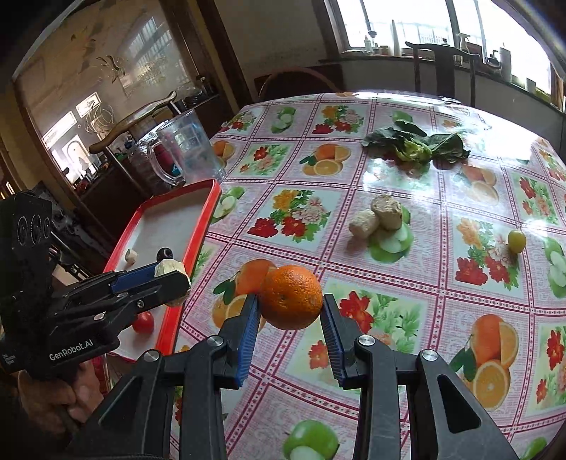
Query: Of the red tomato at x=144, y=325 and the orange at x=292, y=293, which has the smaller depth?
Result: The orange
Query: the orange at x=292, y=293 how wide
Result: 3.3 cm
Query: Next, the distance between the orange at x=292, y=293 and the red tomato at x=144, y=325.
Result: 20.4 cm
